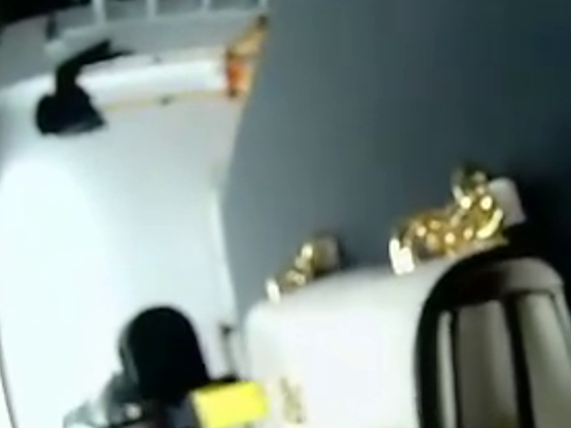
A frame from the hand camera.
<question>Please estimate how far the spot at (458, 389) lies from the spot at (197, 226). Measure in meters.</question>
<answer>2.797 m</answer>
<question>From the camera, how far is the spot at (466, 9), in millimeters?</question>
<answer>128 mm</answer>
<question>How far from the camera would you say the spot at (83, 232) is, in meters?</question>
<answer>2.662 m</answer>
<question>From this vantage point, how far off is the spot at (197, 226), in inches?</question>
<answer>110.8 in</answer>
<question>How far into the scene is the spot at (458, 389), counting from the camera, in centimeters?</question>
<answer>8.5 cm</answer>
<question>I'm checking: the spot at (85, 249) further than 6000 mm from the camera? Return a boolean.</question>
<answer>false</answer>
